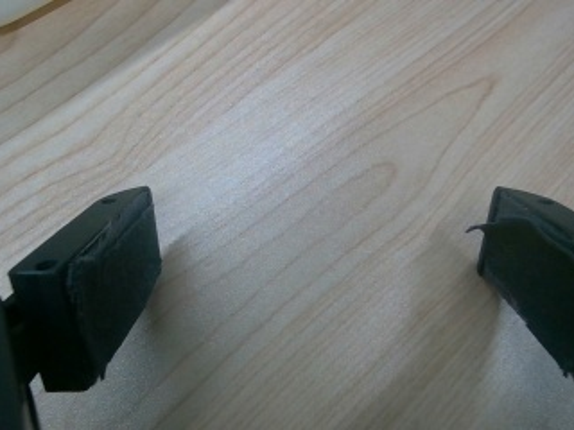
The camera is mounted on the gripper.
<question>Taking depth into account, what's the distance between the point at (167,296) and the point at (108,257) in metres?</question>
<answer>A string stretched from the point at (167,296) to the point at (108,257) would measure 0.032 m.</answer>
<question>Report the depth value at the point at (393,239). In metres, please.</question>
<answer>Along the camera's viewing axis, the point at (393,239) is 0.104 m out.</answer>
<question>From the camera's point of view, is the point at (167,296) or the point at (108,257) farther away?</question>
<answer>Between the point at (108,257) and the point at (167,296), the greater distance from the camera belongs to the point at (167,296).</answer>
<question>Is the point at (225,242) in excess of 0.06 m from the lens?</question>
<answer>yes</answer>
